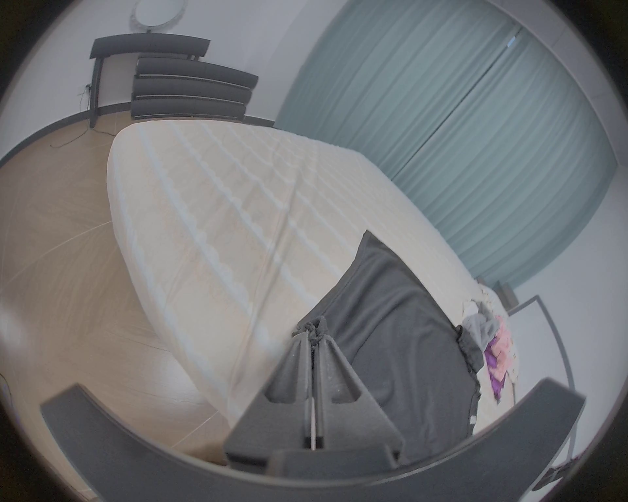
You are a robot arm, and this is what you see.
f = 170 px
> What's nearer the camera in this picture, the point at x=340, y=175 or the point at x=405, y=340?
the point at x=405, y=340
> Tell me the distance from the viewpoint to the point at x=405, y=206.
879 mm
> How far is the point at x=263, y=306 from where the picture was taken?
180 mm
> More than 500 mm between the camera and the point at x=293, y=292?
no
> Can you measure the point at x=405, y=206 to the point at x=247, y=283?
962 mm
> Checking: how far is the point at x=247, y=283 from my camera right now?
185 mm
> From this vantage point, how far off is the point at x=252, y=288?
186 mm
